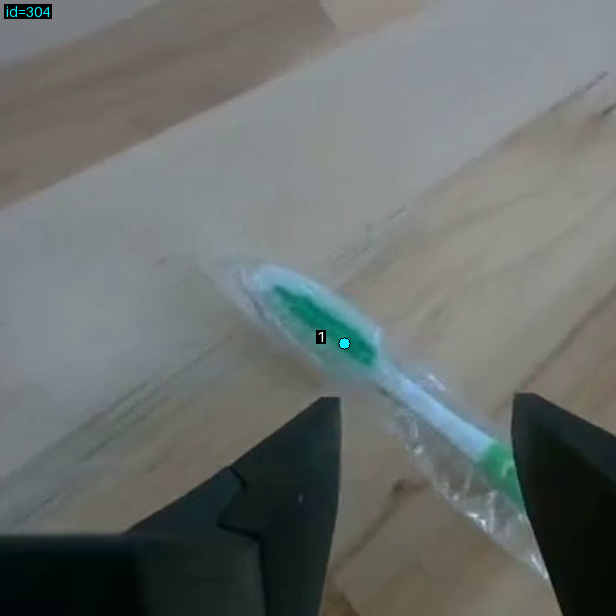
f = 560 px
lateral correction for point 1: 2 centimeters to the left
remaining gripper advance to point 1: 2 centimeters
